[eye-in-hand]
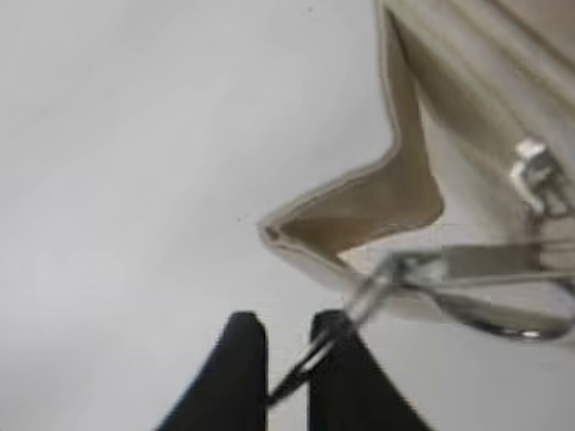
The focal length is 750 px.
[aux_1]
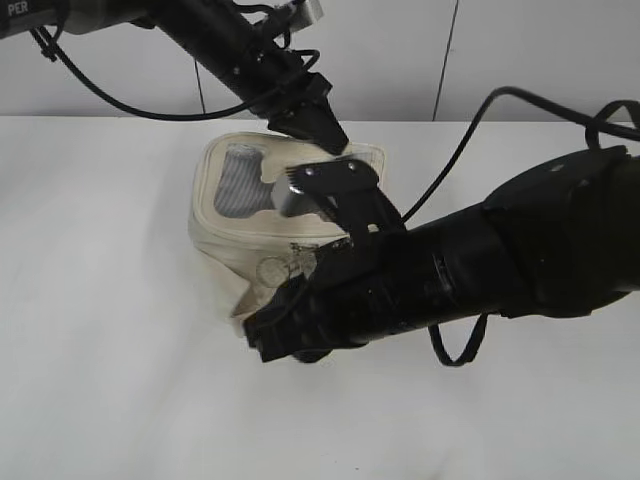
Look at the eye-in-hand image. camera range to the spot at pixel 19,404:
24.8 centimeters
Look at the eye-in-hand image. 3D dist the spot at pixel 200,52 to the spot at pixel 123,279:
8.1 centimeters
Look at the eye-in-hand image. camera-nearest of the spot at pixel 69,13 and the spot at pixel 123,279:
the spot at pixel 123,279
